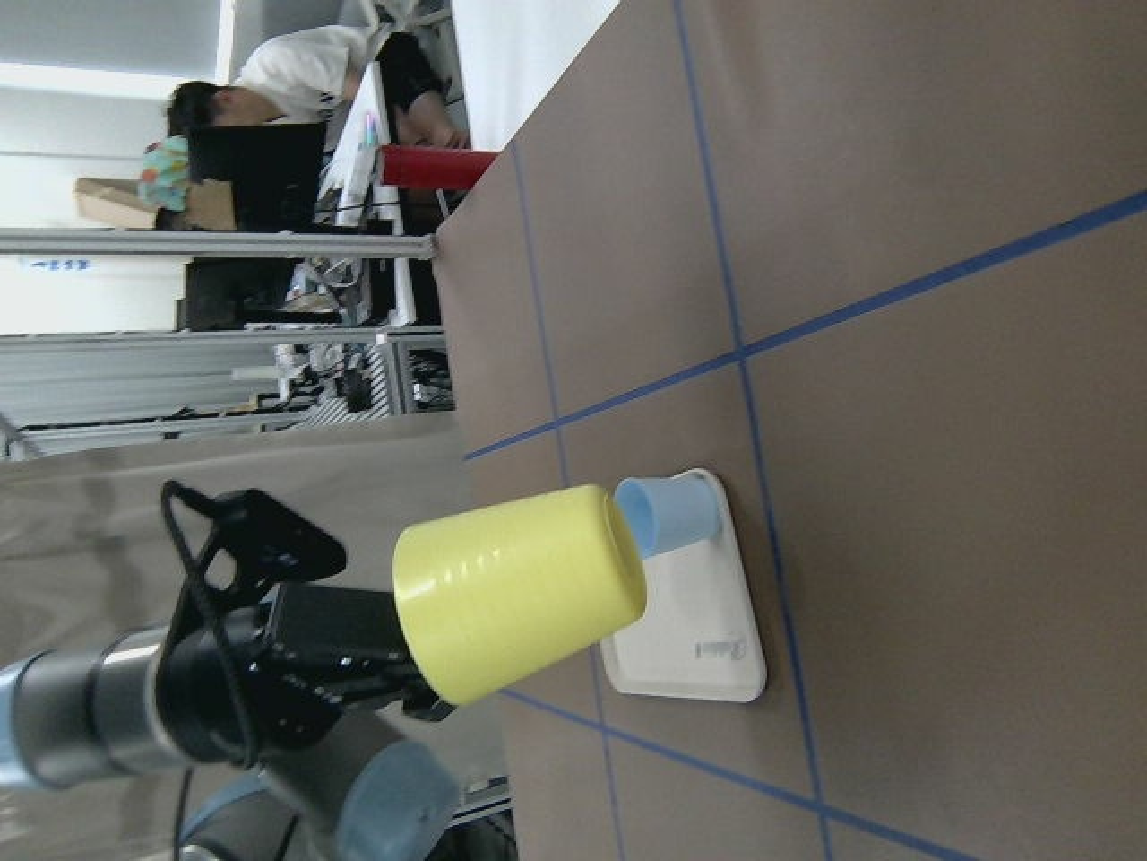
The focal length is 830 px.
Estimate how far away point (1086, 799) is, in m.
0.49
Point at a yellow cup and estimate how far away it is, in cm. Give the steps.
Pixel: (508, 587)
Edge pixels: (401, 627), (634, 549)
Size in pixels = sqrt((634 - 401)**2 + (627 - 549)**2) = 246 px
Actual size ~ 11.1 cm
Distance = focal length * actual size / size in pixels = 830 * 11.1 / 246 = 37.5 cm
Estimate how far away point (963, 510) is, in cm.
54.8
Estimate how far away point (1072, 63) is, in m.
0.46
